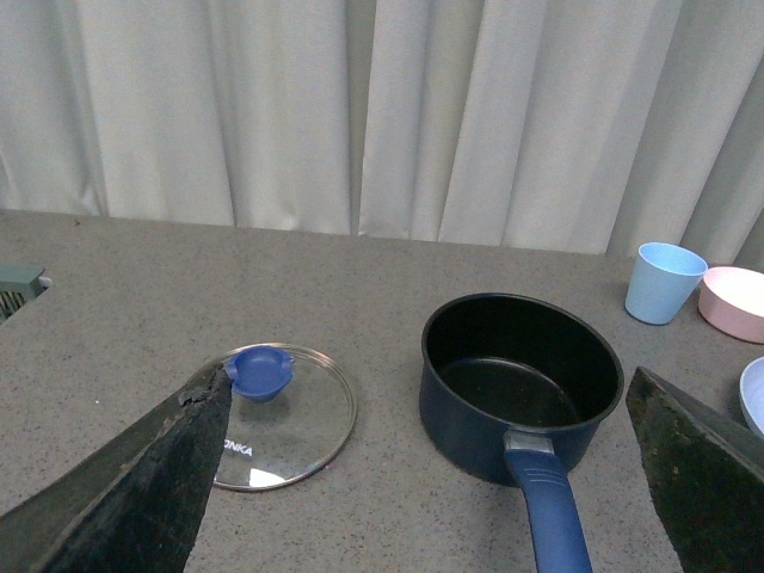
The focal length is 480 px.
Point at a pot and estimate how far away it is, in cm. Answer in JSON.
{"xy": [521, 379], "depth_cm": 48.0}
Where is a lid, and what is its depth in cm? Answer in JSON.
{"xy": [293, 424], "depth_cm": 42.4}
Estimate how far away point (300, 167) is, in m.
0.684
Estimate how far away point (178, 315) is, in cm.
54.9
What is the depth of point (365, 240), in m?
0.733
